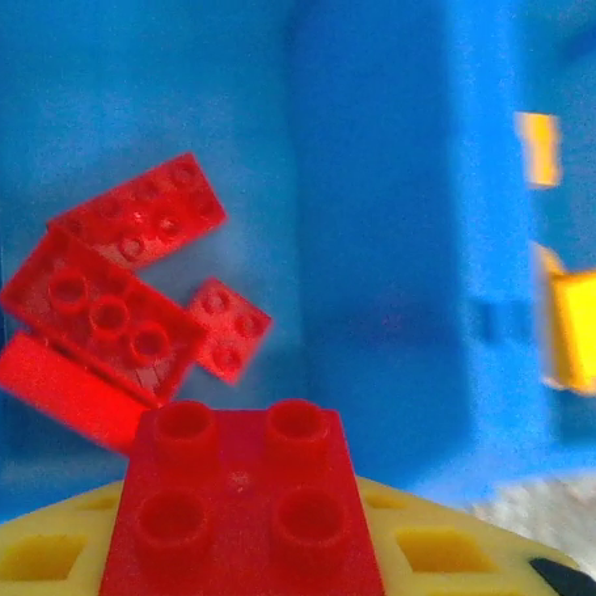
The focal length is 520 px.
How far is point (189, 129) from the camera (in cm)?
22.4
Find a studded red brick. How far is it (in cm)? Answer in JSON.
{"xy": [241, 523], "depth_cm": 6.6}
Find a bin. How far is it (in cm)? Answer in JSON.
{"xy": [381, 197], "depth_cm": 16.3}
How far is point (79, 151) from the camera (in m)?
0.213
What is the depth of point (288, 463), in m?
0.074
